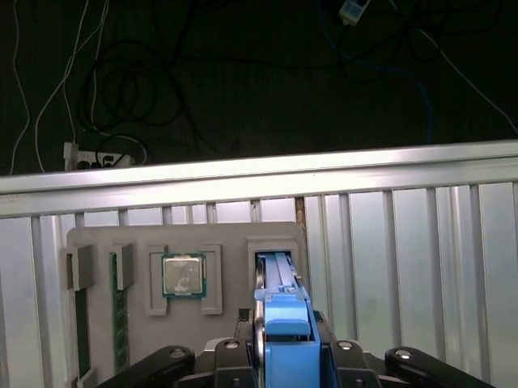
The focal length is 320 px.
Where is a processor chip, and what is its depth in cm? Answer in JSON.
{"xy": [182, 270], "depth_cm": 26.7}
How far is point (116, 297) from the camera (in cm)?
26.1
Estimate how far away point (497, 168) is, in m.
0.288
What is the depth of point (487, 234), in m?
0.289
